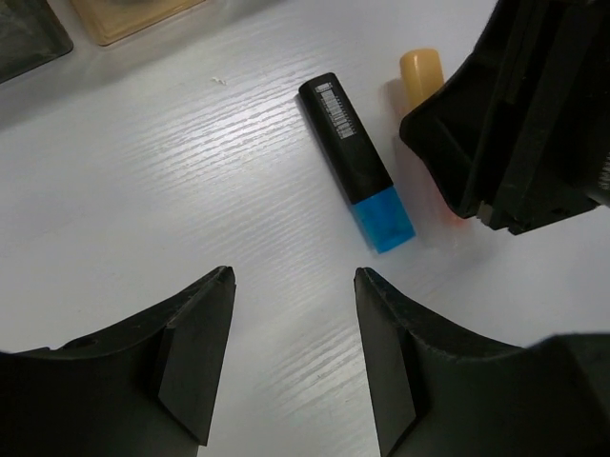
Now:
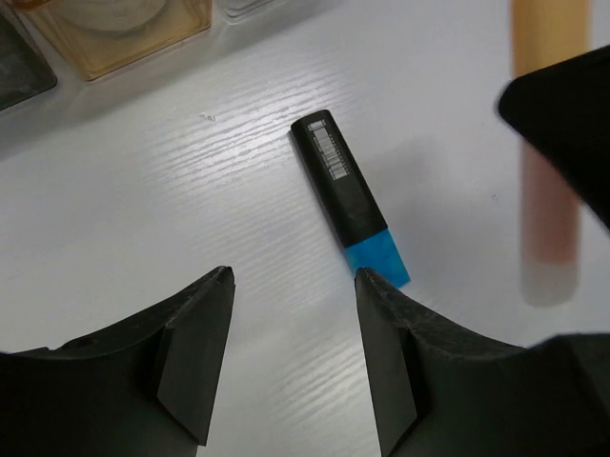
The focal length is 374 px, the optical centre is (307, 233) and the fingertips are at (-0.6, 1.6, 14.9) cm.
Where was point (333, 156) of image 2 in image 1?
[340, 116]
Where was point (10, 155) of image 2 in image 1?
[32, 117]
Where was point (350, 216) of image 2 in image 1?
[357, 174]
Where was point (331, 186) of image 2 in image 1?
[338, 144]
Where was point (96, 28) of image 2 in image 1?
out of view
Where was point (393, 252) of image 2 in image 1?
[398, 208]
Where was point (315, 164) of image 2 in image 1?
[322, 124]
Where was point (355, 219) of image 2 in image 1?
[361, 177]
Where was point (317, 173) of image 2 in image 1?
[325, 133]
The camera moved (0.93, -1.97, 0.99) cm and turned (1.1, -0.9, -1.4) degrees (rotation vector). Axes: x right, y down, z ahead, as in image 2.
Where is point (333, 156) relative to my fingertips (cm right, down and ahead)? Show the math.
Match in image 1: (340, 116)
Lens distortion: small
Without the rotation = (340, 116) rotated by (-1.1, 0.9, 1.4) degrees = (348, 125)
Parallax in y = 125 - 156 = -31 px
Pixels from centre = 125 - 233 = -108 px
Depth = (focal length · move down - pixels from centre · move ahead) / parallax = (374 · (-1.97) - (-108) · 0.99) / (-31) = (-736.78 - (-106.92)) / (-31) = -629.86 / (-31) = 20.3 cm
Right of the camera = (x - centre x) · depth / focal length = (333 - 307) · 20.3 / 374 = 1.4 cm
Down from the camera = (y - centre y) · depth / focal length = (156 - 233) · 20.3 / 374 = -4.2 cm
From the fingertips = (right, down, depth) - fingertips = (1.4, -4.2, 20.3) - (-0.6, 1.6, 14.9) = (2.0, -5.8, 5.4) cm
Would closing now pinch that exact spot? no
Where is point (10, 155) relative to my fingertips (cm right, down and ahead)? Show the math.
Match in image 1: (32, 117)
Lens distortion: small
Without the rotation = (32, 117) rotated by (-1.1, 0.9, 1.4) degrees = (45, 120)
Parallax in x = 45 - 10 = 35 px
Pixels from centre = 45 - 307 = -262 px
Depth = (focal length · move right - pixels from centre · move ahead) / parallax = (374 · 0.93 - (-262) · 0.99) / 35 = (347.82 - (-259.38)) / 35 = 607.2 / 35 = 17.3 cm
Right of the camera ≈ -13.9 cm
Down from the camera ≈ -3.7 cm
From the fingertips = (right, down, depth) - fingertips = (-13.9, -3.7, 17.3) - (-0.6, 1.6, 14.9) = (-13.3, -5.3, 2.4) cm
Would closing now pinch that exact spot? no
